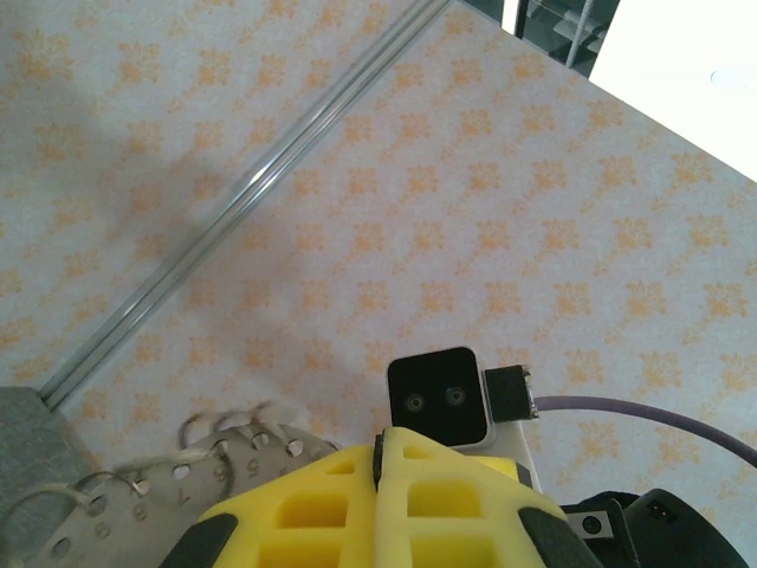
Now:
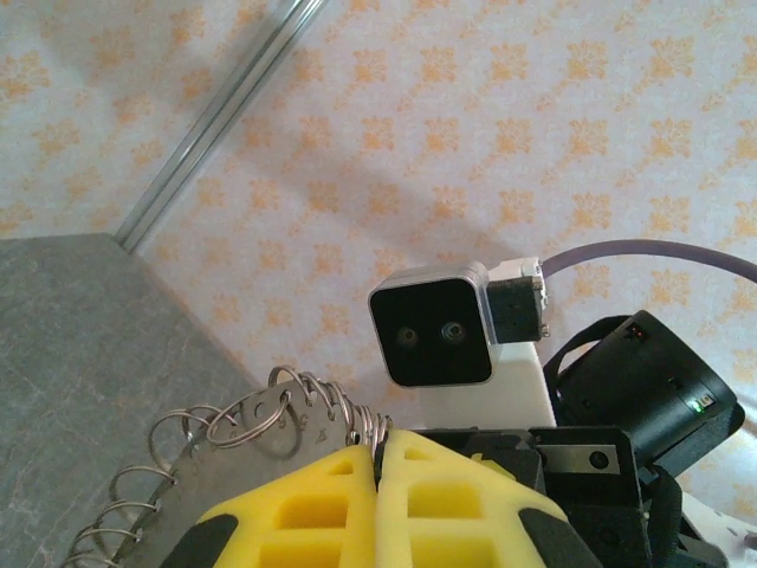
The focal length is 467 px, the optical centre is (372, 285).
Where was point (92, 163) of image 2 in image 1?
[30, 313]
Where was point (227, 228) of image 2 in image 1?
[160, 384]
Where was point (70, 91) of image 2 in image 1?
[21, 244]
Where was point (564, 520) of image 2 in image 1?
on the gripper
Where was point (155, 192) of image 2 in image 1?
[92, 346]
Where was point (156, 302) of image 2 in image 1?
[67, 462]
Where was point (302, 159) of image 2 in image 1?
[242, 316]
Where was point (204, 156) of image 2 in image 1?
[147, 313]
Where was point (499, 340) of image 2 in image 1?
moved
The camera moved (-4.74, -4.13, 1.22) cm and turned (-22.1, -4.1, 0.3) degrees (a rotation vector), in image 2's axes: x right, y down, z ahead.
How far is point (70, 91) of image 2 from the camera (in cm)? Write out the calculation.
Same point in image 1: (21, 244)
Lens distortion: small
Corrected for the turn = (21, 244) rotated by (22.1, 4.1, -0.3) degrees = (34, 56)
Parallax in x = 34 - 70 = -36 px
Pixels from centre = 34 - 372 = -338 px
Depth = (focal length · move right - pixels from centre · move ahead) / parallax = (467 · (-4.74) - (-338) · 1.22) / (-36) = (-2213.58 - (-412.36)) / (-36) = -1801.22 / (-36) = 50.0 cm
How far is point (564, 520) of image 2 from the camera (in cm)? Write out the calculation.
Same point in image 1: it moves with the camera, so can't triangulate
Estimated depth ≈ 6.1 cm
